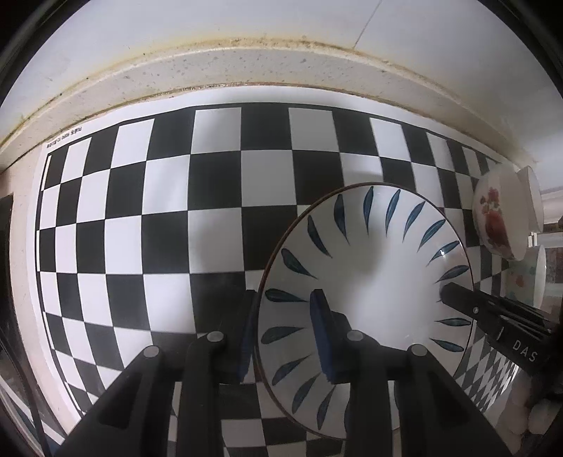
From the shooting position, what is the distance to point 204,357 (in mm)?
61

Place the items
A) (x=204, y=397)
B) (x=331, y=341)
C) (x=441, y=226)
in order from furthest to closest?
(x=441, y=226) → (x=331, y=341) → (x=204, y=397)

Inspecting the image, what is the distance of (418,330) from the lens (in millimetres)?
142

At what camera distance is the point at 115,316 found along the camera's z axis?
0.442 feet

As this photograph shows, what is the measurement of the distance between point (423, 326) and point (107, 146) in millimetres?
330

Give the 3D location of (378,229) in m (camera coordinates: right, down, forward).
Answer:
(0.069, -0.006, 0.142)

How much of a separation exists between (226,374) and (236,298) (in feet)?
0.30

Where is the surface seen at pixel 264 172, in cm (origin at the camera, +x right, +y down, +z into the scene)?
(-1.3, -5.1, 16.4)

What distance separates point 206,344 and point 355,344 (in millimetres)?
54

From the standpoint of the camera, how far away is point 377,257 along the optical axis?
0.14 m

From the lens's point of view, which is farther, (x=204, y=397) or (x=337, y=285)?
(x=337, y=285)

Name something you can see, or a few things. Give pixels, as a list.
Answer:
- tiled wall [270, 19]
- checkerboard mat [176, 211]

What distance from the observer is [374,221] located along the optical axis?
0.459 feet

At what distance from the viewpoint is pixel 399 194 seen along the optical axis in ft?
0.44

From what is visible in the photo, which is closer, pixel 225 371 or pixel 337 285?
pixel 225 371

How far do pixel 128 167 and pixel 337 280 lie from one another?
0.632 ft

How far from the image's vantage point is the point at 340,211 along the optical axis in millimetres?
131

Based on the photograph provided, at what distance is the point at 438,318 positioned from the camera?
5.56 inches
